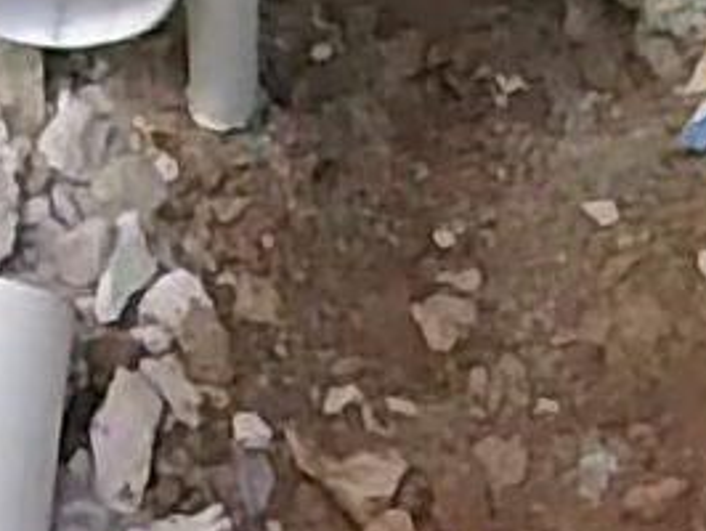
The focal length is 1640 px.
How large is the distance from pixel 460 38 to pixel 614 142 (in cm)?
9.7

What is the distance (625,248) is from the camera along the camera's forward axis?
0.629 m

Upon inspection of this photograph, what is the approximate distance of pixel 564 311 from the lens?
622 mm

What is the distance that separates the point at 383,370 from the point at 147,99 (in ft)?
0.473

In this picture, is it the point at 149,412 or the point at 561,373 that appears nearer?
the point at 149,412

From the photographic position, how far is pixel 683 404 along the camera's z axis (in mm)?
562

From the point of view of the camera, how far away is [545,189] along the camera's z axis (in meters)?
0.679

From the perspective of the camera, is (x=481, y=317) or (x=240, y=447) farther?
(x=481, y=317)

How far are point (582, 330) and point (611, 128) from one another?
10.8 cm

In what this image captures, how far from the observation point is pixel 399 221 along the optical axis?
0.684 m

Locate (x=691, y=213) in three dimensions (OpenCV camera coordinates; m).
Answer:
(0.127, -0.020, 0.631)

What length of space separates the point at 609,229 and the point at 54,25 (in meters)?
0.225

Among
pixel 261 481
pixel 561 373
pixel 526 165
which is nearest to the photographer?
pixel 261 481

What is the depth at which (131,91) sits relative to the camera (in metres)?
0.643

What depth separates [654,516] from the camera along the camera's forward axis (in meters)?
0.537

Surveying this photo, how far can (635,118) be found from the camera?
0.667 metres

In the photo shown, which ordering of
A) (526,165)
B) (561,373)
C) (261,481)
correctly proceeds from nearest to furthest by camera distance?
(261,481) < (561,373) < (526,165)

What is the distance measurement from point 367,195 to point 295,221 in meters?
0.066

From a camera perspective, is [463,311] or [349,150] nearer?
[463,311]

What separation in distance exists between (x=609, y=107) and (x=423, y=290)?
4.38 inches

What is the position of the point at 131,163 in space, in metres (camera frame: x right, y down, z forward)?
(-0.084, -0.039, 0.619)

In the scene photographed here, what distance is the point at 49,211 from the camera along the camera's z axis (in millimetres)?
596

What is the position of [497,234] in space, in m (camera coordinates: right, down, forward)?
(0.058, -0.012, 0.671)
